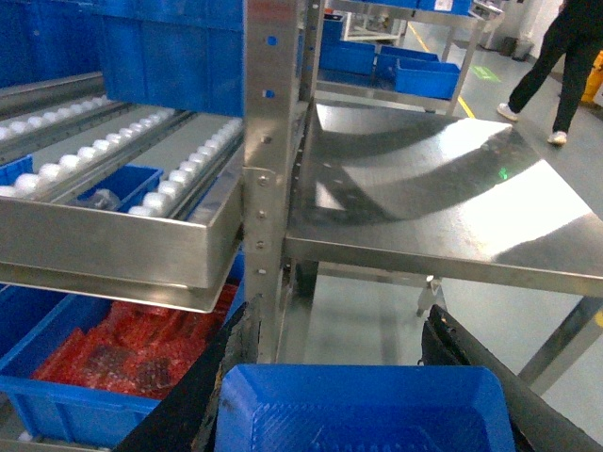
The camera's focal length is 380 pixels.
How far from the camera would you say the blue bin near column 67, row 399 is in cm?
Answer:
59.4
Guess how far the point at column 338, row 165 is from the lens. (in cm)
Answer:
74.5
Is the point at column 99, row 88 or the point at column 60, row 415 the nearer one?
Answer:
point at column 60, row 415
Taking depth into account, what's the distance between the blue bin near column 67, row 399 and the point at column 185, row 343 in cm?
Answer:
23.0
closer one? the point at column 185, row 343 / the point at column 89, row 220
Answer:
point at column 89, row 220
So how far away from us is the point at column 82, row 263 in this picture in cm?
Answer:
34.6
